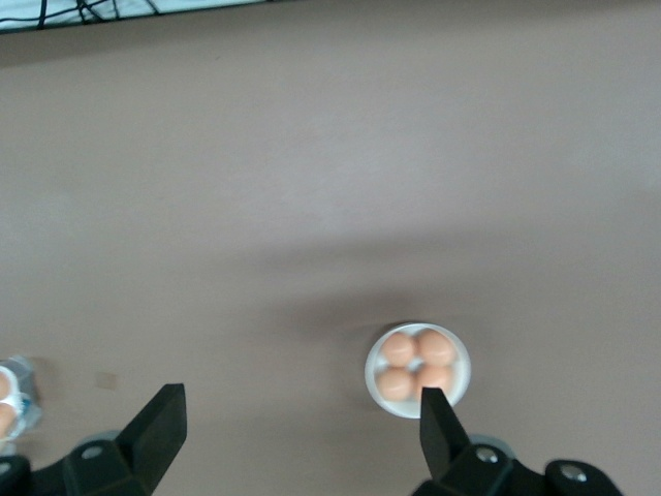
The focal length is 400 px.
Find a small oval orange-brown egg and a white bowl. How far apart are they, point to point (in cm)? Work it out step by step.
Small oval orange-brown egg: pixel (396, 382), depth: about 48.2 cm
White bowl: pixel (407, 408), depth: about 49.1 cm
Difference in the image plane: about 3.9 cm
Depth difference = 49.1 - 48.2 = 0.9 cm
Straight-line distance = sqrt(difference in the image plane^2 + depth difference^2) = sqrt(3.9^2 + 0.9^2) = 4.0 cm
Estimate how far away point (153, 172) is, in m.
0.510
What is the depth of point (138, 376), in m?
0.540
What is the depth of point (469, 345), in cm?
52.6
